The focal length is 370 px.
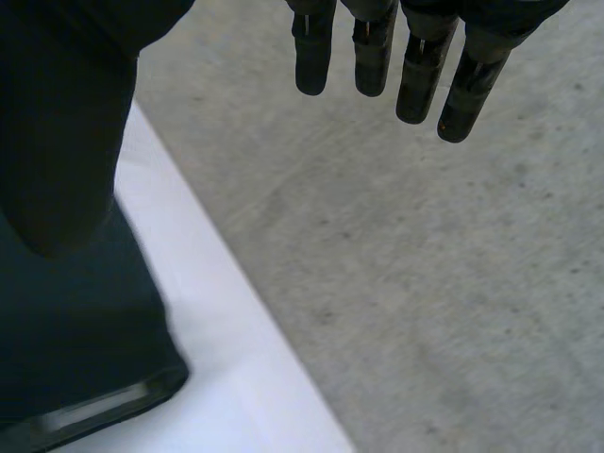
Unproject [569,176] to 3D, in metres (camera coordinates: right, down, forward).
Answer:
(0.335, -0.059, 0.456)

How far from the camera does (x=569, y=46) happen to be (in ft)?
1.527

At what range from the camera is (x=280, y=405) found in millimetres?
470

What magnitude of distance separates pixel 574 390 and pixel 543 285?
0.125 m

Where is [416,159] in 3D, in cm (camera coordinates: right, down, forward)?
(16.4, -8.9, 51.6)

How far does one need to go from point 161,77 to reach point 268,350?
50.6cm

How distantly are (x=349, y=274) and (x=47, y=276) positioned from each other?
1.189 feet

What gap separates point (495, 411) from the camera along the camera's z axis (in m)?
0.461

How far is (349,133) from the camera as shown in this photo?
0.549 metres

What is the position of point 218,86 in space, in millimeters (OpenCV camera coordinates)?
(-135, -231, 626)

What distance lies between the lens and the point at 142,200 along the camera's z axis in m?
0.513

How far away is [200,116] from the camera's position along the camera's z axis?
2.076 feet

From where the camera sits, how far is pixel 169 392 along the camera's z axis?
0.368 m

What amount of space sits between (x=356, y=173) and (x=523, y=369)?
331mm

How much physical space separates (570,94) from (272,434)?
0.553m

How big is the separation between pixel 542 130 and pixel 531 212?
10.6 cm

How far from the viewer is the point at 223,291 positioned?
0.521 m

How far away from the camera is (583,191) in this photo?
450 millimetres
